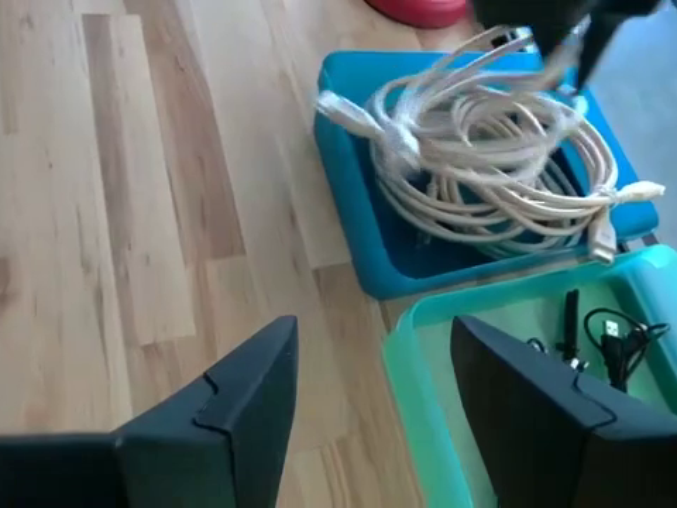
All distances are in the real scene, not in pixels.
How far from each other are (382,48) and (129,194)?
28.7 centimetres

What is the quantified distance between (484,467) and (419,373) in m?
0.105

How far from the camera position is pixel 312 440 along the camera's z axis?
29.8cm

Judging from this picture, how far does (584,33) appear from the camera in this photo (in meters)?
0.254

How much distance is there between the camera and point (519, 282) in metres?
0.309

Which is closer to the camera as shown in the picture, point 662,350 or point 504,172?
point 504,172

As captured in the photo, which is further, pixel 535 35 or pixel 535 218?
pixel 535 218

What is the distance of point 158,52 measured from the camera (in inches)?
14.88

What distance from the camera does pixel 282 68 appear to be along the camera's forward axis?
1.346 ft

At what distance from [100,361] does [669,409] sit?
1.449 ft

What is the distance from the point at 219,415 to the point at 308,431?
25.6 centimetres

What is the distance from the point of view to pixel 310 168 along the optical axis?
37.8 centimetres

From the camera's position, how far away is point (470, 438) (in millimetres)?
328

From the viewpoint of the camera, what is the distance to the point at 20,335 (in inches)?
10.69

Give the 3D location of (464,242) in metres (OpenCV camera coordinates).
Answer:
(0.096, -0.009, 0.347)

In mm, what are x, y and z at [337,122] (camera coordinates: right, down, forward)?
(0, -90, 312)

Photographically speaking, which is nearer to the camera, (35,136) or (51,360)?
(51,360)

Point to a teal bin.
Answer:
(436, 359)
